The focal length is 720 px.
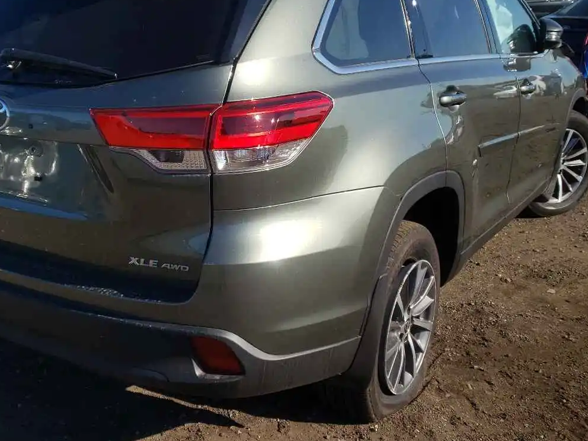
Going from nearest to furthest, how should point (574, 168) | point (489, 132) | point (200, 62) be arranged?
point (200, 62), point (489, 132), point (574, 168)

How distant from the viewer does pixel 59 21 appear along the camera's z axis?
250 centimetres

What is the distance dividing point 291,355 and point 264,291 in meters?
0.30

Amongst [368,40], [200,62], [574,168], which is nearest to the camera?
[200,62]

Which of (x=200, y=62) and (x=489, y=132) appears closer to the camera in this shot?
(x=200, y=62)

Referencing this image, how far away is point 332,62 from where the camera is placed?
2.55m

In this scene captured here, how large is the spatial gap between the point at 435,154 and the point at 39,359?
6.92ft

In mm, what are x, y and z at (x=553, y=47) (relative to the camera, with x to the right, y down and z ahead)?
(1652, -1112, 4702)

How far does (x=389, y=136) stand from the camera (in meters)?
2.71

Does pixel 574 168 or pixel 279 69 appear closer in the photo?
pixel 279 69

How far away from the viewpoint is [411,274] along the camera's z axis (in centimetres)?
310

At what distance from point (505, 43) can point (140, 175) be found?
2629 millimetres

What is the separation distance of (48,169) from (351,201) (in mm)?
1048

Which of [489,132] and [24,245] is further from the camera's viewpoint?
[489,132]

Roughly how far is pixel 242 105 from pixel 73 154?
0.60 m

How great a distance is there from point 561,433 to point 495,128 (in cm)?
146

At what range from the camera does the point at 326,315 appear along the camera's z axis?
99.2 inches

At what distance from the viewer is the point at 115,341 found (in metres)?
2.38

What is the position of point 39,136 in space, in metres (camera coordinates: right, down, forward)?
(-0.86, -0.28, 2.36)

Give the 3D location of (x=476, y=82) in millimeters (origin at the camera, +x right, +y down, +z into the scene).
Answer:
(871, -661, 3499)

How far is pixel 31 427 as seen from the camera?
2.99 m

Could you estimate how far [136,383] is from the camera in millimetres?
2442

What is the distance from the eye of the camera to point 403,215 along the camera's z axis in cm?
280
